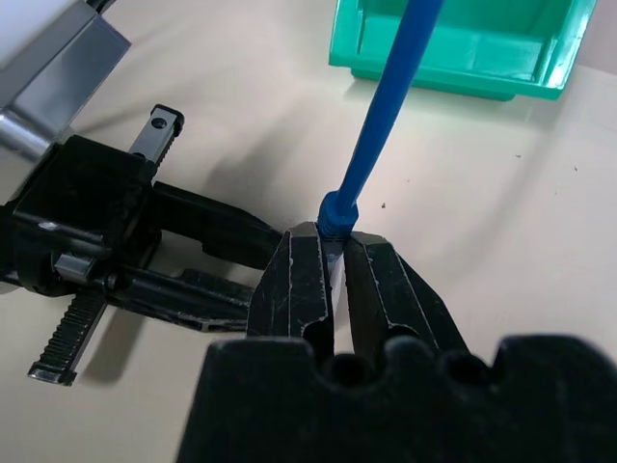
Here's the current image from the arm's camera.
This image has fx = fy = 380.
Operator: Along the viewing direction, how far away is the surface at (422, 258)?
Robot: Approx. 17.5 centimeters
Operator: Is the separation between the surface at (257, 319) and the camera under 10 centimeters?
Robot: Yes
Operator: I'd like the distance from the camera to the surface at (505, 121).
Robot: Approx. 22.0 centimeters
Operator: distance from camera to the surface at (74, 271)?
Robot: Approx. 12.3 centimeters
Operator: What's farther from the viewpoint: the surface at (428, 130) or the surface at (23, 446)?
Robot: The surface at (428, 130)
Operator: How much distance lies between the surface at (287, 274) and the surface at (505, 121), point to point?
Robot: Approx. 19.9 centimeters
